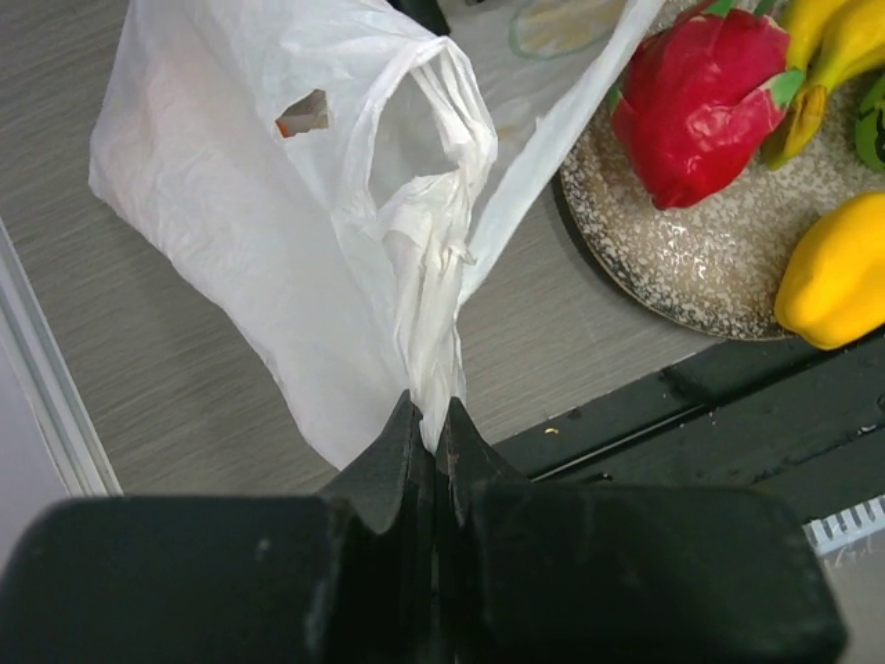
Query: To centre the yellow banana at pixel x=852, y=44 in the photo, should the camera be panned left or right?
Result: right
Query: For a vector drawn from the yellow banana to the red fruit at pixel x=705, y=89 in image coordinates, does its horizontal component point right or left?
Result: left
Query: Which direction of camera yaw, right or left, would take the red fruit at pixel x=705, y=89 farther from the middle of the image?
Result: left
